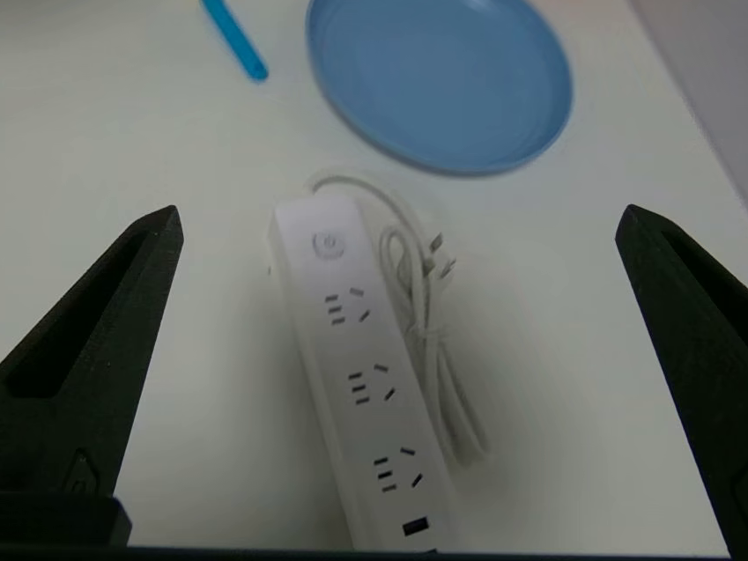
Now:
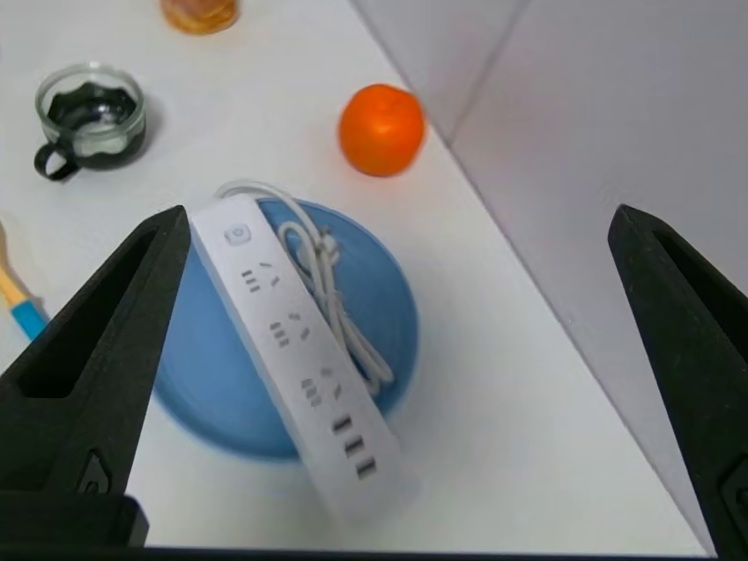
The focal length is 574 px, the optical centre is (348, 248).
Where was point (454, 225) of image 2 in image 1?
[611, 35]
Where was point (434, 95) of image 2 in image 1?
out of view
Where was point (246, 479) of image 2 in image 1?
[399, 183]
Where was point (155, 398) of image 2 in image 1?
[321, 96]
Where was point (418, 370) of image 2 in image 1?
[567, 142]
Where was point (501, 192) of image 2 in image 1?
[669, 7]
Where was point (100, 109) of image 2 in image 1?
out of view
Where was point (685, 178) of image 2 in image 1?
out of view
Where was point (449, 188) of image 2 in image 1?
[610, 3]
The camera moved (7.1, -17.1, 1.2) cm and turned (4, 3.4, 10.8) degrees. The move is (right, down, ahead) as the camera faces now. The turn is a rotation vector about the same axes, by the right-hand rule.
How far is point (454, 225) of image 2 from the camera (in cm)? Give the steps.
Match in image 1: (611, 35)
Lens distortion: small
Corrected for the turn = (611, 35) rotated by (-4, -3.4, -10.8) degrees = (527, 44)
Parallax in y = 44 - 225 = -181 px
Pixels from centre = 44 - 248 = -204 px
Depth = (focal length · move down - pixels from centre · move ahead) / parallax = (574 · (-17.1) - (-204) · 1.2) / (-181) = (-9815.4 - (-244.8)) / (-181) = -9570.6 / (-181) = 52.9 cm
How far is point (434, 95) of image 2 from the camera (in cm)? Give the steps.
Match in image 1: out of view, so can't triangulate
Depth by eye ≈ 56.2 cm
